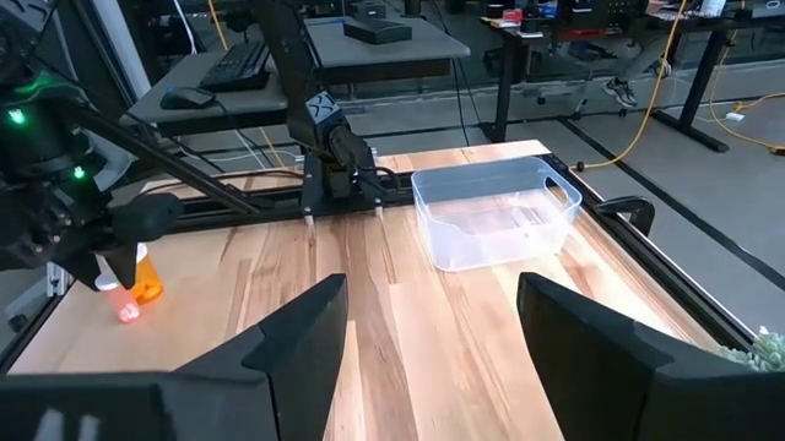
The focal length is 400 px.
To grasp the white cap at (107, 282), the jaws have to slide left.
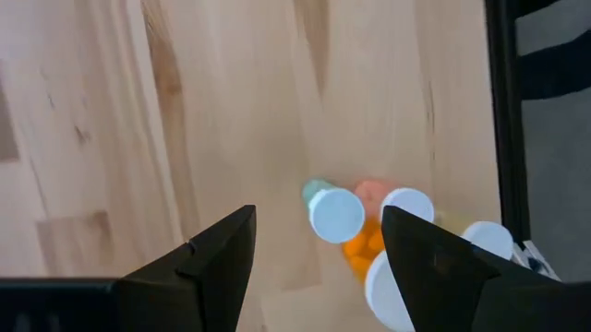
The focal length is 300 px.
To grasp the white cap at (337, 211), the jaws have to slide right.
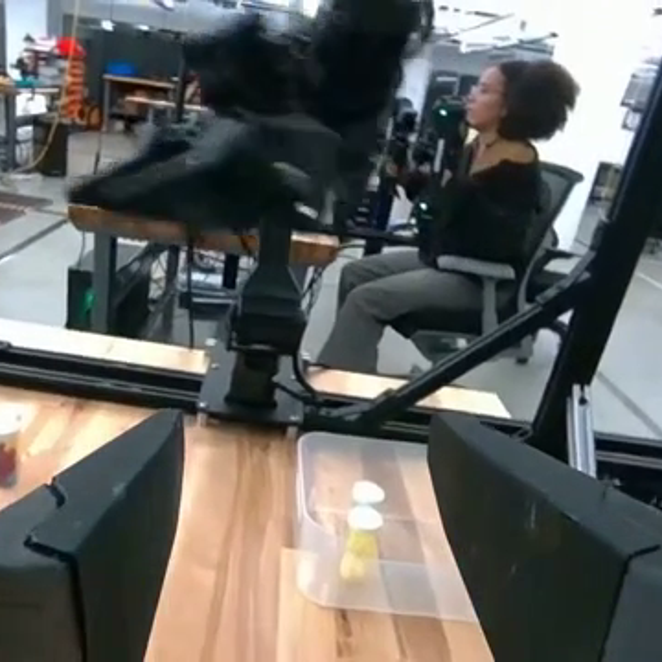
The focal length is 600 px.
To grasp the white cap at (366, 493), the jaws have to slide right.
